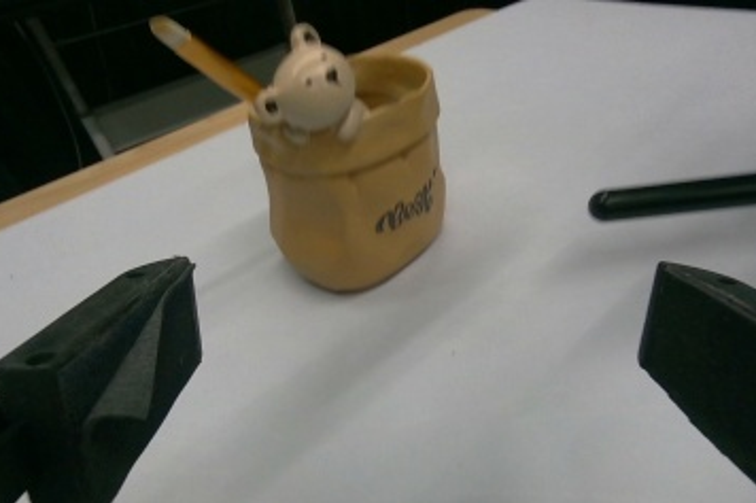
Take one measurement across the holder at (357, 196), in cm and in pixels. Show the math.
Real span ~ 8.0 cm
Edge pixels: (257, 156), (418, 61)
Span in pixels = sqrt((418 - 257)**2 + (156 - 61)**2) = 187 px
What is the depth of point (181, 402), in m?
0.18
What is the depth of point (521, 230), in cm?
22.4
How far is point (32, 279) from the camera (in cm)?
25.3
